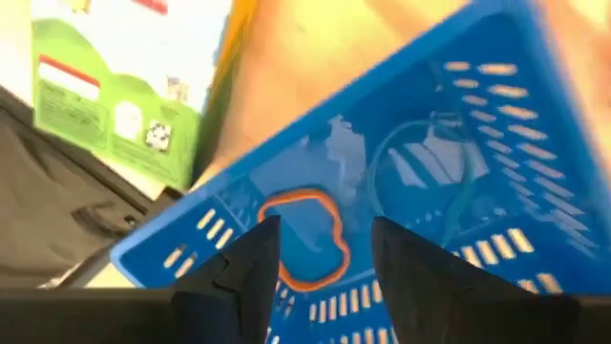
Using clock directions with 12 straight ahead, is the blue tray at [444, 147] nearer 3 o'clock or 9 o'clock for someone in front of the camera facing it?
9 o'clock

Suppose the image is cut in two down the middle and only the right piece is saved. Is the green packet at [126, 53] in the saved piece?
no

